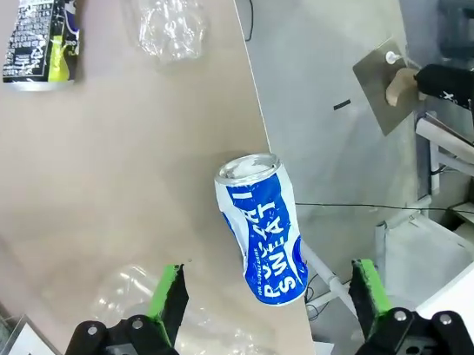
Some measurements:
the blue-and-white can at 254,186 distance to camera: 215 mm
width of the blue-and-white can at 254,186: 49 mm
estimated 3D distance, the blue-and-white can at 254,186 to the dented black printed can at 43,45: 167 mm
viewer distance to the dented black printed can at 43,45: 140 mm
